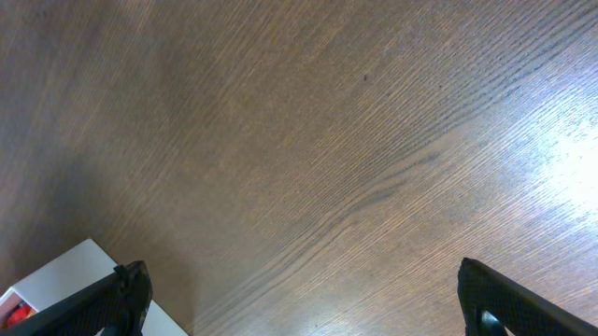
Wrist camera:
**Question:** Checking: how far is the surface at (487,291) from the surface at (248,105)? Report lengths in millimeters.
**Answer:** 242mm.

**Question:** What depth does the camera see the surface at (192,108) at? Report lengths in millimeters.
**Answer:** 296mm.

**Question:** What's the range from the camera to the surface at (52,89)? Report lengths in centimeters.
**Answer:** 32.4cm.

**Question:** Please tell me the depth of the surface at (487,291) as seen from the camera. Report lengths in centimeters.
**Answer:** 8.0cm.

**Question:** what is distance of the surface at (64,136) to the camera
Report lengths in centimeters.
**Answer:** 34.0cm.

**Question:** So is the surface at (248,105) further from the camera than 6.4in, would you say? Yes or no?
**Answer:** Yes.

